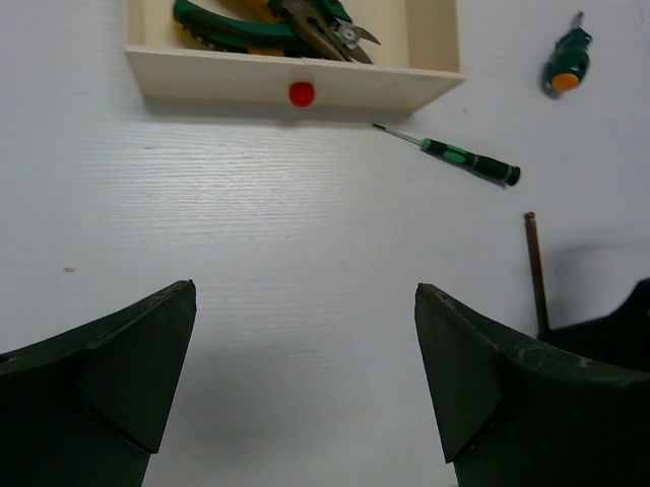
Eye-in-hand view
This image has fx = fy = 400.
How long would a straight line from the tray @ 224,85 to the point at 469,133 be? Round it. 23 centimetres
Judge whether the point at 469,133 lies more than 20 centimetres away from the camera. Yep
Is the camera closer to the point at 463,265 than to the point at 211,190? Nope
Looking at this photo, what's the depth of the tray @ 224,85? Round it. 27 centimetres
Compared with the point at 111,156, is the point at 425,433 farther from the camera? Yep
dist the point at 119,249 to the point at 340,58? Round it. 21 centimetres
please estimate depth for the point at 340,58
Round it. 29 centimetres
distance the point at 111,156 and the point at 211,190
Round it. 7 centimetres
